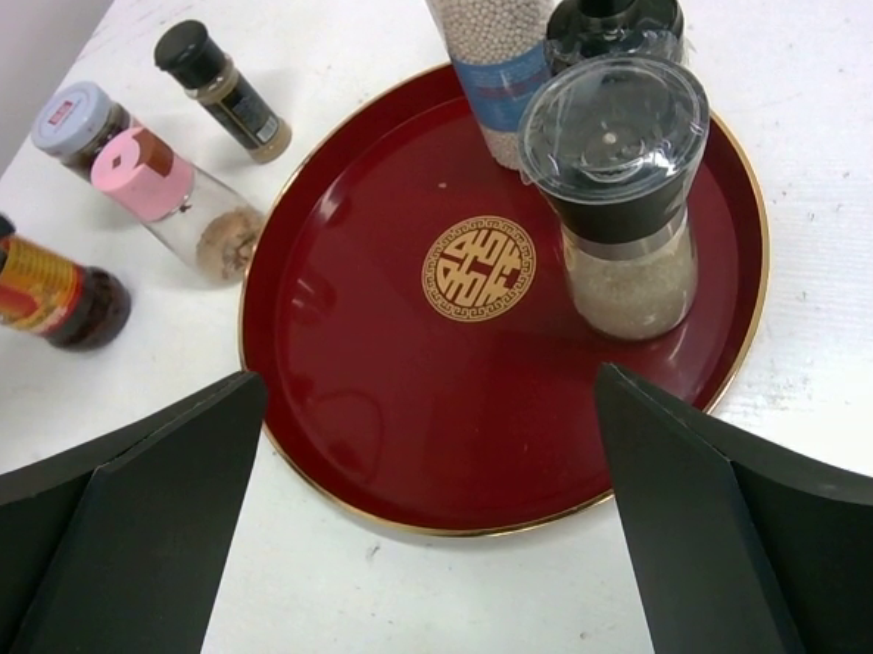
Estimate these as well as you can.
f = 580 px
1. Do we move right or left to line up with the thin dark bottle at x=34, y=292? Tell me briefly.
Looks like left.
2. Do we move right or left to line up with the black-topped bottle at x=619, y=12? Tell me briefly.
Looks like right.
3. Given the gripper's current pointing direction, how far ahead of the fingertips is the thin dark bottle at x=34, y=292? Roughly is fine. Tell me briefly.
Around 16 centimeters to go.
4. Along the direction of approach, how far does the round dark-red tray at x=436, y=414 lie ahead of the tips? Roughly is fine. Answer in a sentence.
That'd be 8 centimeters.
